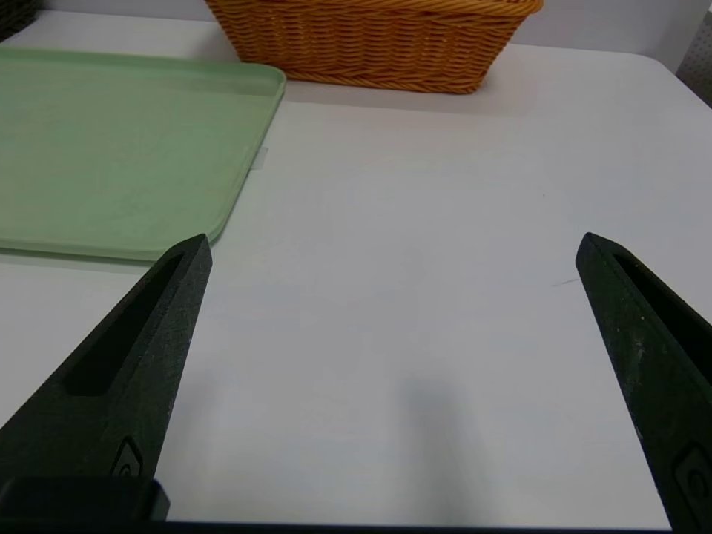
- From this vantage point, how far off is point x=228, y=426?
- 19.6cm from the camera.
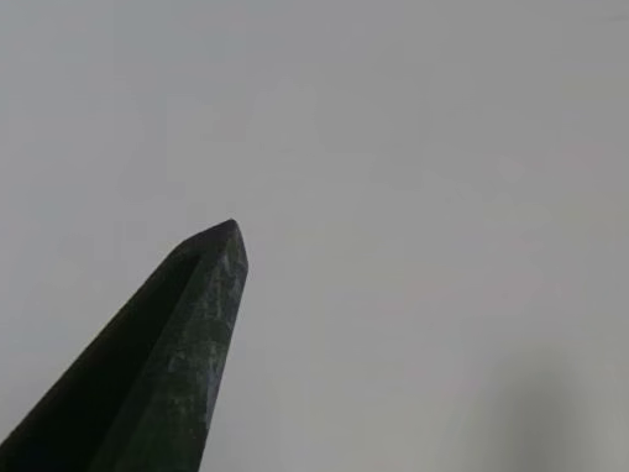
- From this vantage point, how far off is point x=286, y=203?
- 26.1cm from the camera.
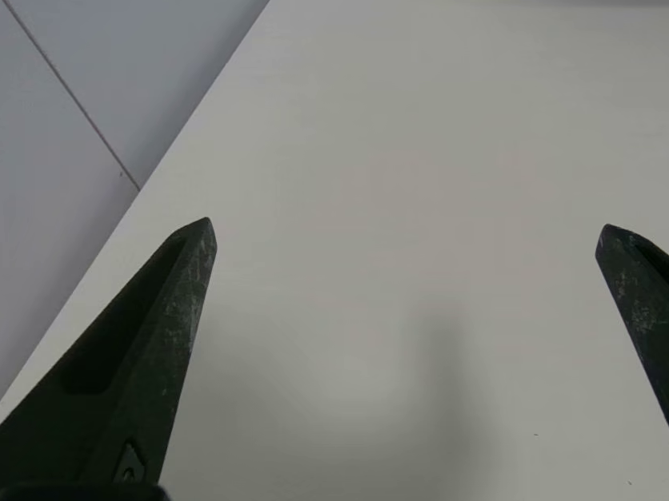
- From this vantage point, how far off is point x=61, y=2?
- 25.9cm from the camera.
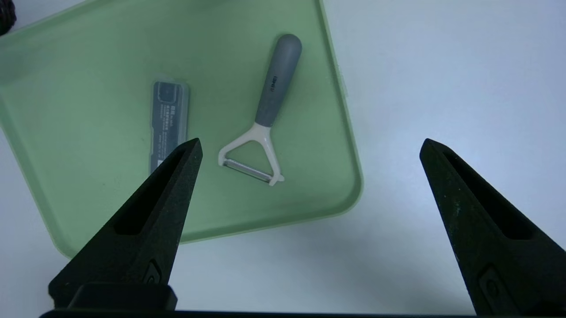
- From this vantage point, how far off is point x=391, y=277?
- 30.1cm from the camera.
